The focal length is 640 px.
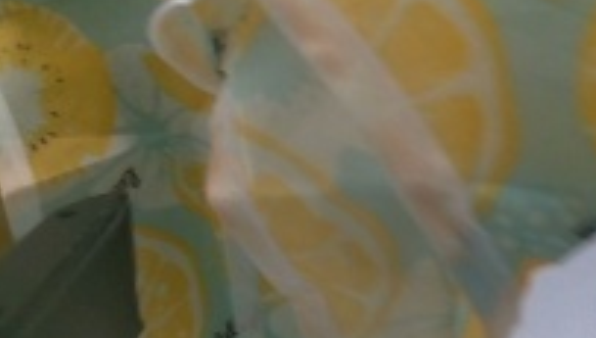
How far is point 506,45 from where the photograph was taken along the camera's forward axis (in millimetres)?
83

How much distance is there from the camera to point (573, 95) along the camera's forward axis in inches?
3.25

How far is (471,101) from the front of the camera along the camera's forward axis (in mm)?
84

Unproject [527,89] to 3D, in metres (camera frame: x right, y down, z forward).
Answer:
(0.030, -0.010, 0.083)

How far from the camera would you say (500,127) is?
8.4cm

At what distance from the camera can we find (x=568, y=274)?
0.803 feet

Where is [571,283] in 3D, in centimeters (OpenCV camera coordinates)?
(10.5, 4.4, 24.1)

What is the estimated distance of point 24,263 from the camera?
0.241ft

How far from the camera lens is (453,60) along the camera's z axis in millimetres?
84

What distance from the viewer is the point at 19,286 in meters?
0.069

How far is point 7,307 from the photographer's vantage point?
65 millimetres
